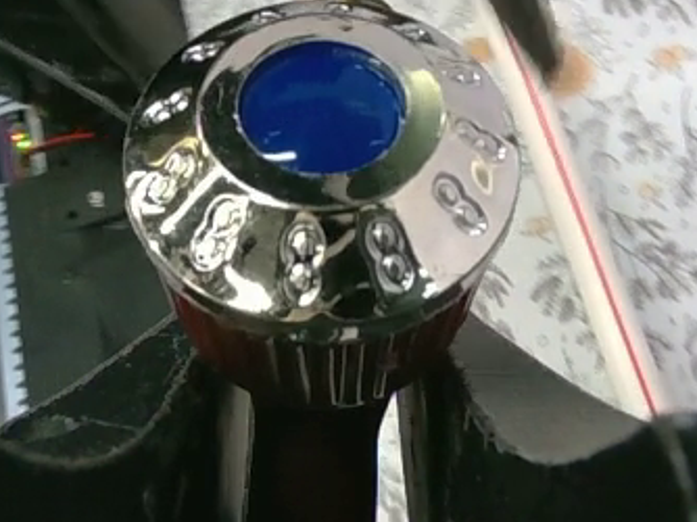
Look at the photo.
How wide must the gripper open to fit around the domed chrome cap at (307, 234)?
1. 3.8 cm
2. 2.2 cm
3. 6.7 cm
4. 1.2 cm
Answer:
1
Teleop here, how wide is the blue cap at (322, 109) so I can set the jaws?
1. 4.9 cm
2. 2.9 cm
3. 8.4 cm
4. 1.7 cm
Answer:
4
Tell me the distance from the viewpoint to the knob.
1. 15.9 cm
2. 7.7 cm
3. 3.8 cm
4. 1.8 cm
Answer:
2
